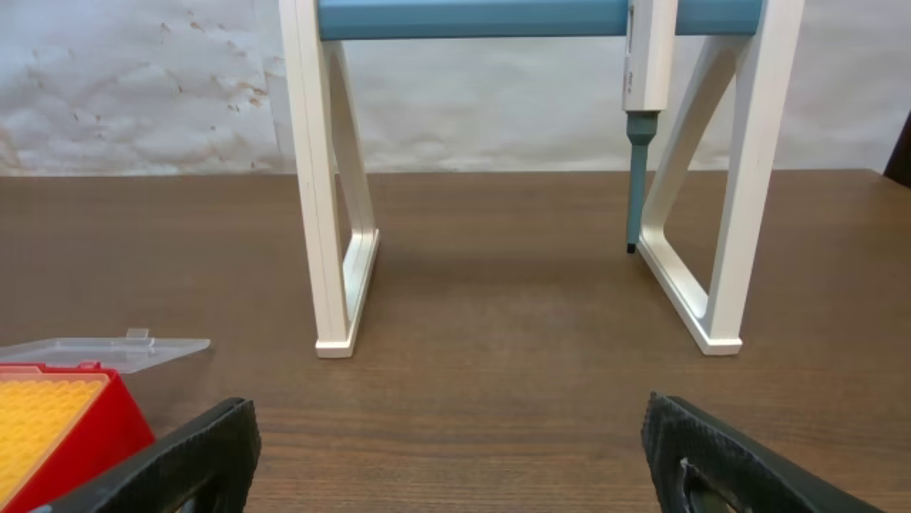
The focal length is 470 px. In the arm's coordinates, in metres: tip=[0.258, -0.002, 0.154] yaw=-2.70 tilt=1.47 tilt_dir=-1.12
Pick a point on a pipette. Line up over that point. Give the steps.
Pipette: pixel (651, 57)
Where the gripper would land: below the image
Gap right in the image ≈ 0.105 m
Gap up in the image ≈ 0.213 m
Image right, in the arm's axes = (cos(yaw), sin(yaw)) = (cos(-2.70), sin(-2.70)) = (-0.904, -0.427)
Image up, in the arm's axes = (-sin(yaw), cos(yaw)) = (0.427, -0.904)
Move = gap right × image right + gap up × image up = 0.105 × (-0.904, -0.427) + 0.213 × (0.427, -0.904) = (-0.004, -0.237) m
Goal = tip + move = (0.258, -0.002) + (-0.004, -0.237) = (0.254, -0.239) m
Distance to move = √((-0.004)² + (-0.237)²) = 0.237 m
Lined up before moving (within 0.02 m)? 0.237 ≥ 0.02, so no
